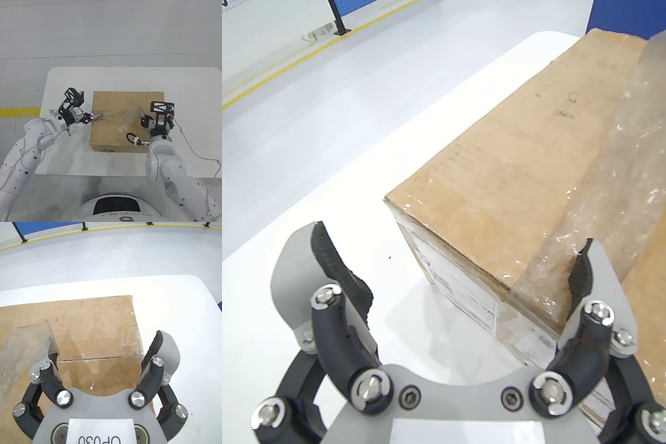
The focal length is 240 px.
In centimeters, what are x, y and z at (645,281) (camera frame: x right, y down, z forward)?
(9.7, 2.8, 10.6)

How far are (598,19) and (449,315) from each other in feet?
3.403

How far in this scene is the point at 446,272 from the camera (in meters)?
0.168

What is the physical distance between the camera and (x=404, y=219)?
0.150 metres

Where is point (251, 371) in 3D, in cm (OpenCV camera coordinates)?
(-21.4, 16.5, 25.7)

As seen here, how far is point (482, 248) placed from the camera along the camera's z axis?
12.5cm

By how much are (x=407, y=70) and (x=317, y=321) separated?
2158 mm

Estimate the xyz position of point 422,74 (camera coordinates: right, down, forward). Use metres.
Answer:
(-0.159, -1.088, 1.802)

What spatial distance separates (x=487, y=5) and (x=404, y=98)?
171.2 centimetres

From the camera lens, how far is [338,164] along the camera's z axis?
4.538 feet

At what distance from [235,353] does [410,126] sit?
417mm

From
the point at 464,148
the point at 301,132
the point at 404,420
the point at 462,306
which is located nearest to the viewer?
the point at 404,420

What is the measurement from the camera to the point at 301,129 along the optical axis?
162.3 cm

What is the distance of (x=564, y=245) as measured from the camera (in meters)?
0.121

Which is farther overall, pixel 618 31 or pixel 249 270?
pixel 618 31

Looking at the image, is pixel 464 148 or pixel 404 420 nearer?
pixel 404 420

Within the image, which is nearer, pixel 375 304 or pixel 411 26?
pixel 375 304

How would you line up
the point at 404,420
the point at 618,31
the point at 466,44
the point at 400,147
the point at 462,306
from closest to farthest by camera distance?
the point at 404,420 < the point at 462,306 < the point at 400,147 < the point at 618,31 < the point at 466,44

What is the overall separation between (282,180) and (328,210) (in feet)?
4.198

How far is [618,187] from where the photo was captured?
136 mm

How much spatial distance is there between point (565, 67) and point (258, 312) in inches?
16.98

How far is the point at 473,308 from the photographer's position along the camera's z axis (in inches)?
7.59

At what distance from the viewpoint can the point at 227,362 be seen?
26.5cm
